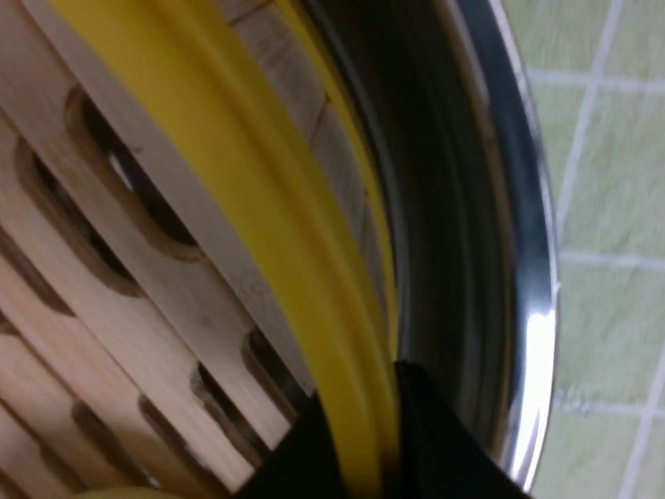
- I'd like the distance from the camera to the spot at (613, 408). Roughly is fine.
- Around 20 centimetres.
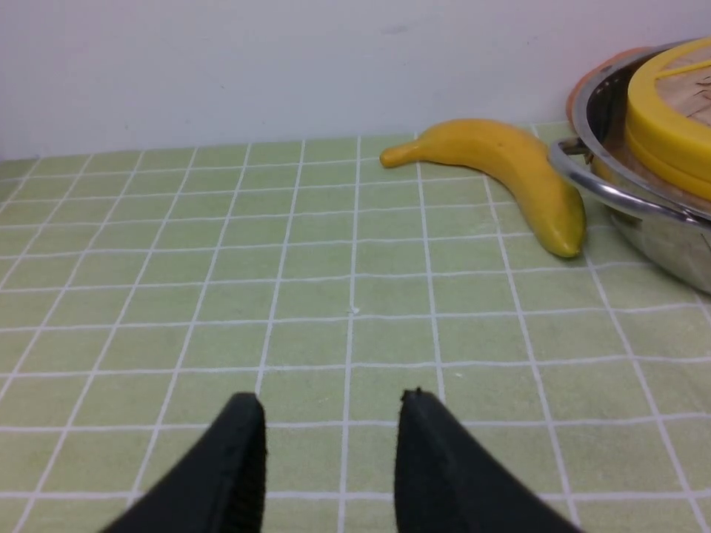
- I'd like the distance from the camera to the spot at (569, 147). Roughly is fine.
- Around 41 centimetres.
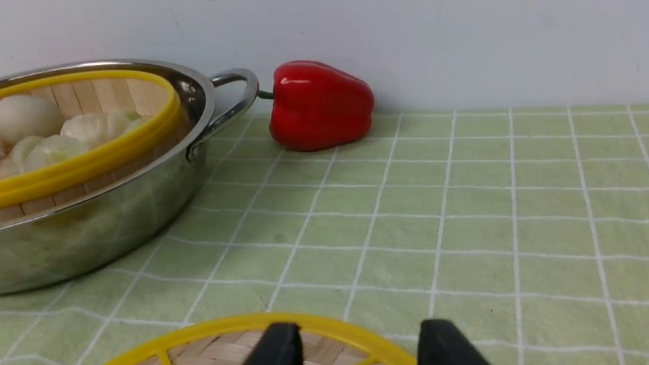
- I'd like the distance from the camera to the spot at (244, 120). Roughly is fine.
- Around 62 centimetres.
